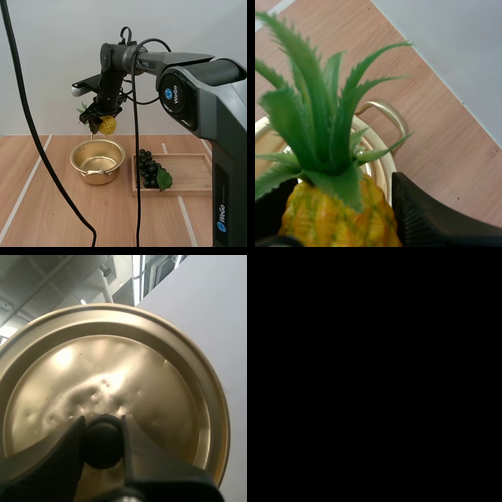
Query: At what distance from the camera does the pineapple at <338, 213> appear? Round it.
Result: 3 inches
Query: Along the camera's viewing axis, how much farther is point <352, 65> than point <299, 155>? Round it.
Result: 7 inches
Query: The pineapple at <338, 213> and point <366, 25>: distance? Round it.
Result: 10 inches
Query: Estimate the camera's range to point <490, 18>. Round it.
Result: 11 inches
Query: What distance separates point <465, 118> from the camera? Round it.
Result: 11 inches
